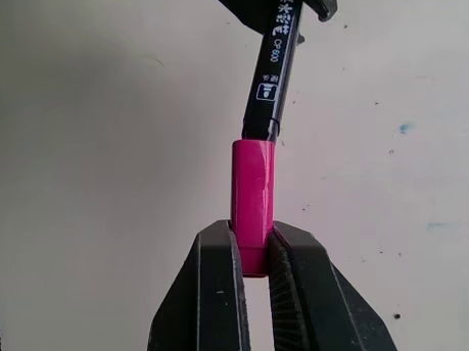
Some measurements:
the cap width estimate	1 cm.
longest side of the cap	3 cm.
the cap depth from viewpoint	10 cm.
